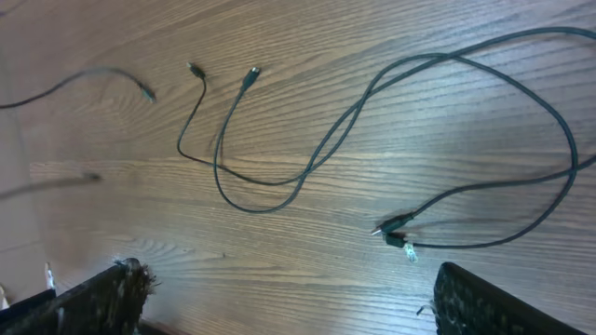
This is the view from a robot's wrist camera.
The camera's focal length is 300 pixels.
### Please report the distance between the lens and pixel [585, 146].
1: 9.9in
2: 3.4in
3: 7.0in
4: 4.9in
1

### I'd like to know the distance between pixel [109, 299] and pixel [405, 218].
1: 47.3in
2: 12.2in
3: 93.3in
4: 24.0in
2

### Depth reading at pixel [229, 105]?
1: 17.3in
2: 9.5in
1

### More than 5in between the camera and pixel [381, 19]?
1: No
2: Yes
2

### Tell me the distance between the camera and pixel [126, 241].
1: 11.5in
2: 5.3in
3: 55.5in
4: 25.3in
4

### Range to pixel [405, 218]?
1: 23.7in
2: 42.5in
3: 13.2in
4: 76.3in
3

### At what distance from the camera does pixel [109, 299] appear?
1: 3.1in
2: 1.7in
1

